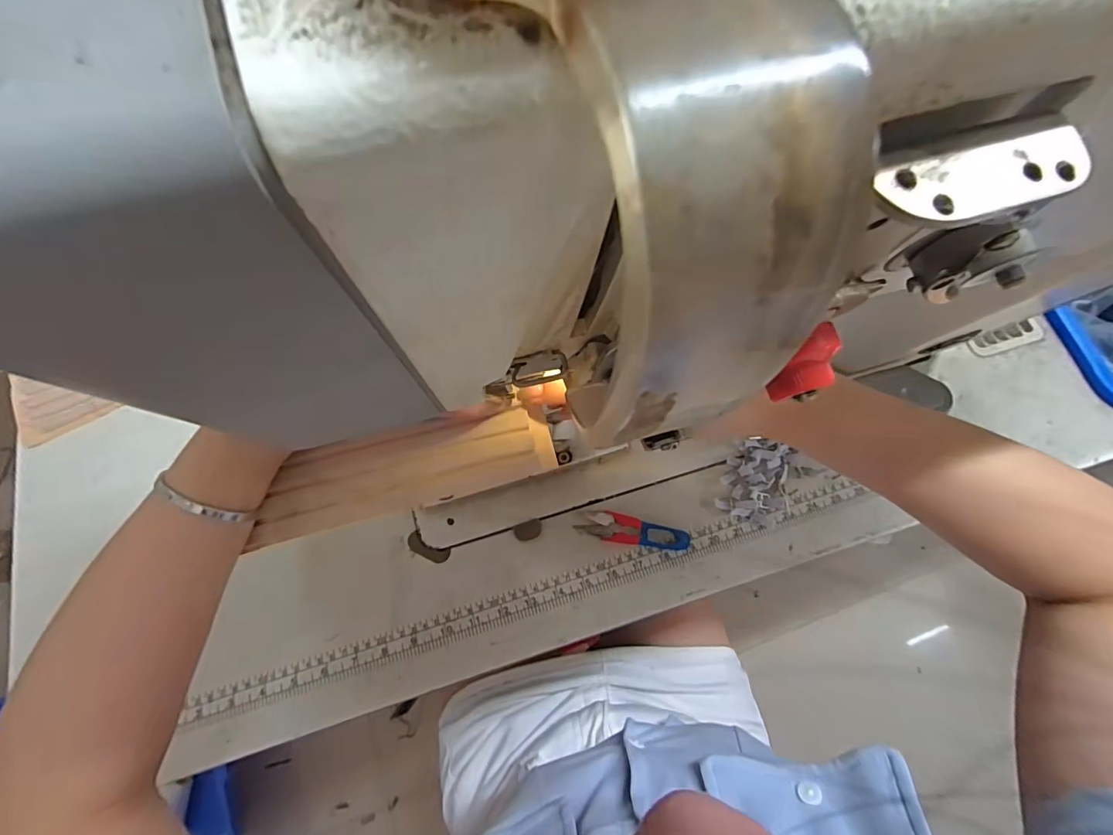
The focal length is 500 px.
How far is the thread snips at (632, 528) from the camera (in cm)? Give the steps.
Edges: (582, 519), (691, 545)
True size ≈ 10.3 cm
Size in pixels = √((691 − 582)² + (545 − 519)²) = 112 px
Depth = focal length × true size / size in pixels = 500 × 10.3 / 112 = 46.0 cm
